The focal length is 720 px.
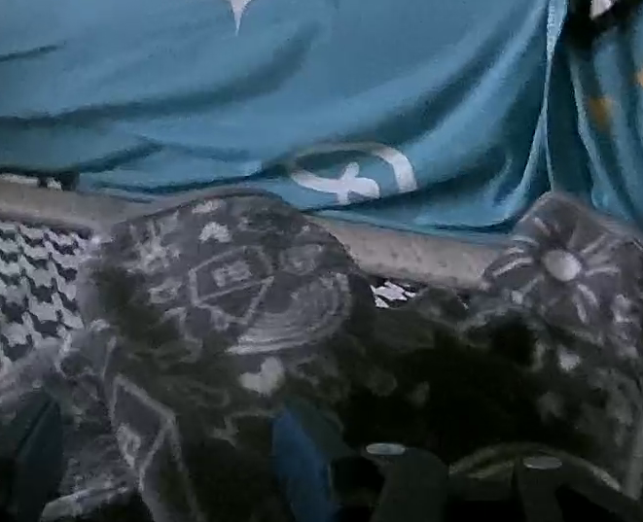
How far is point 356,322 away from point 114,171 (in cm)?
27.8

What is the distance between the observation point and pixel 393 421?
22.4cm

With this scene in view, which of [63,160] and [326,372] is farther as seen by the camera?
[63,160]

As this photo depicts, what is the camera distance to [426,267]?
35.6 cm

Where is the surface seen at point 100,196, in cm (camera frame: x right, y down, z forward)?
(-13.9, -4.1, 44.1)

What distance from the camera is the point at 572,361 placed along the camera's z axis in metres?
0.242

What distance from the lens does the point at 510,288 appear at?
0.900 feet

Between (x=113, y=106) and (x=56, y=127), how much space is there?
5.4 cm

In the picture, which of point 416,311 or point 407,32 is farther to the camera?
point 407,32

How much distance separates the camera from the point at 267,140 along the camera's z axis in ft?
1.309

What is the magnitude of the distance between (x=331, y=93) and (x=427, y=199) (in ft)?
0.252

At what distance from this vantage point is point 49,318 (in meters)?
0.336

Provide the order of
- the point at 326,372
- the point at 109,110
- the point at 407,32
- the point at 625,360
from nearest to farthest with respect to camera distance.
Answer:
the point at 326,372 → the point at 625,360 → the point at 407,32 → the point at 109,110

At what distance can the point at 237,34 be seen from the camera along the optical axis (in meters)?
0.400

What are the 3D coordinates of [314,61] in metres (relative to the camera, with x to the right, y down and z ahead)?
(-0.002, -0.108, 0.385)

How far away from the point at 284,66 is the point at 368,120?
0.189 ft

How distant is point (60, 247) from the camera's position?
1.321ft

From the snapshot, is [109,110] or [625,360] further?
[109,110]

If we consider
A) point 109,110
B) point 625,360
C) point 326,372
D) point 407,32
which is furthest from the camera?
point 109,110

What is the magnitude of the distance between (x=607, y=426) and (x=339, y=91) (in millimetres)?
228

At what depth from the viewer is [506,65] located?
1.117 feet

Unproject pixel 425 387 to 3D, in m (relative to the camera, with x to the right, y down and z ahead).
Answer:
(0.035, 0.041, 0.234)

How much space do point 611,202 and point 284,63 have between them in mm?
190
